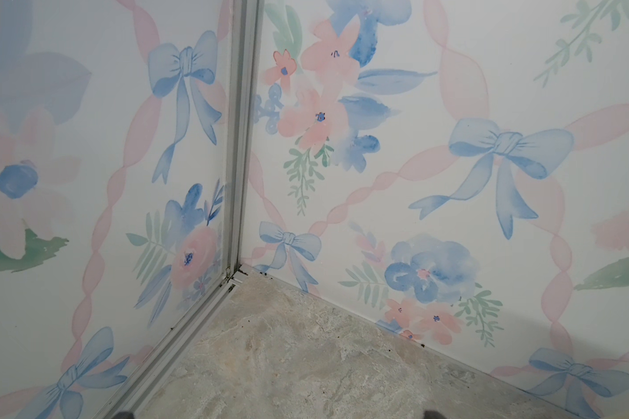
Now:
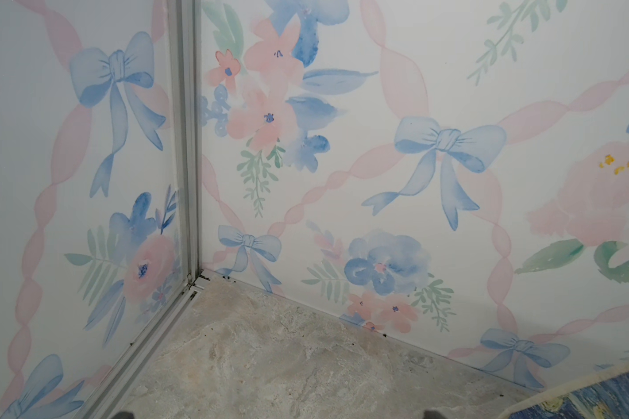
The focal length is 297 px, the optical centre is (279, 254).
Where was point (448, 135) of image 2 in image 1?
[508, 138]
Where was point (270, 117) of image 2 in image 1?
[321, 116]
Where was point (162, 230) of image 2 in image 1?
[208, 221]
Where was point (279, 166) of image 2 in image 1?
[326, 165]
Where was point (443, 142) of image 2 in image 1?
[502, 145]
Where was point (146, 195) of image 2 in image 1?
[198, 186]
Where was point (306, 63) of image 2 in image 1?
[362, 63]
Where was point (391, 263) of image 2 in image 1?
[435, 270]
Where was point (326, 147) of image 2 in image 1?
[375, 148]
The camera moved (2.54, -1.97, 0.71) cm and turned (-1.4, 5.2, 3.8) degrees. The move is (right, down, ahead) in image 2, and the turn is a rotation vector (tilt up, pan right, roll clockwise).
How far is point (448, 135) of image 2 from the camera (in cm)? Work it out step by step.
In image 1: (508, 138)
Lens distortion: small, but non-square pixels can throw off triangulation
Depth ≈ 42.7 cm
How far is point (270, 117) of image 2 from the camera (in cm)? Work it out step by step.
In image 1: (321, 116)
Lens distortion: small, but non-square pixels can throw off triangulation
Depth ≈ 48.3 cm
